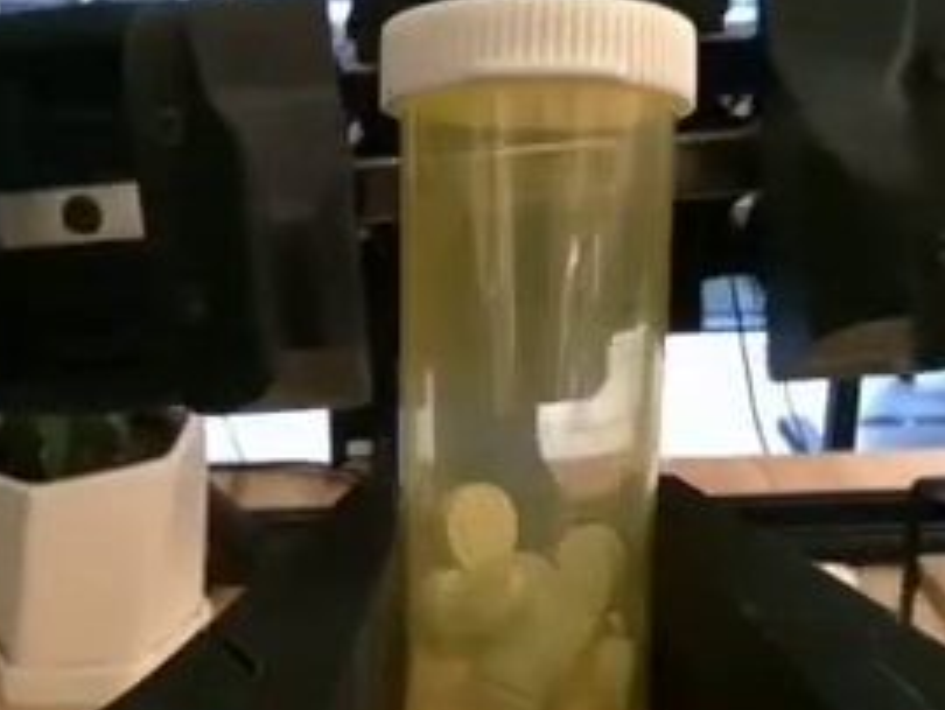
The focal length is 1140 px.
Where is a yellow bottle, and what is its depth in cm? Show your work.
Pixel: (537, 75)
Opposite edges: (404, 389), (659, 389)
Size in pixels = 659 − 404 = 255 px
True size ≈ 2.1 cm
Distance from the camera = focal length × true size ÷ size in pixels = 1140 × 2.1 ÷ 255 = 9.4 cm
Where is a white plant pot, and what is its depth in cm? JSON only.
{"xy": [85, 547], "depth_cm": 57.4}
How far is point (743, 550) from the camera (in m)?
0.09
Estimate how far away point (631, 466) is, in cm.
9.3
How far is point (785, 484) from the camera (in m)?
0.85
